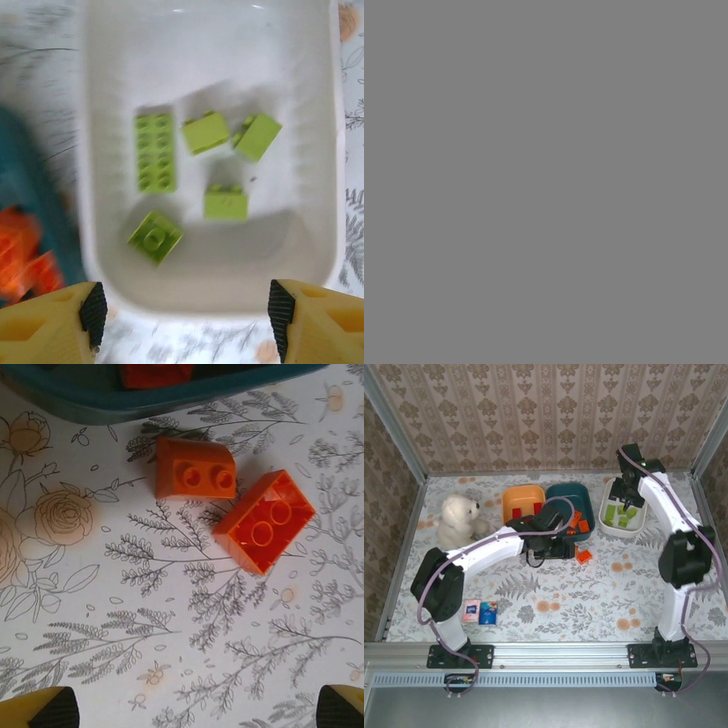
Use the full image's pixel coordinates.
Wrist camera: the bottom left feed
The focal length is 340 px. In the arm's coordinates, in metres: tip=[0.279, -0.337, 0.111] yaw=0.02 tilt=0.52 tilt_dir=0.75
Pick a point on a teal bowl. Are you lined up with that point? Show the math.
Teal bowl: at (82, 395)
Going straight down, the gripper lands at: (126, 623)
Offset right in the picture ~ -0.023 m
Offset up in the picture ~ 0.087 m
Picture right, in the arm's axes = (cos(yaw), sin(yaw)) = (cos(0.02), sin(0.02)) = (1.000, 0.020)
Picture up, in the arm's axes = (-sin(yaw), cos(yaw)) = (-0.020, 1.000)
Move = offset right * picture right + offset up * picture up = -0.023 * (1.000, 0.020) + 0.087 * (-0.020, 1.000) = (-0.025, 0.087) m
New position = tip + move = (0.279, -0.337) + (-0.025, 0.087) = (0.254, -0.250) m
Distance to move = sqrt((-0.025)**2 + 0.087**2) = 0.091 m
Lined up (within 0.02 m)? 0.091 >= 0.02, so no
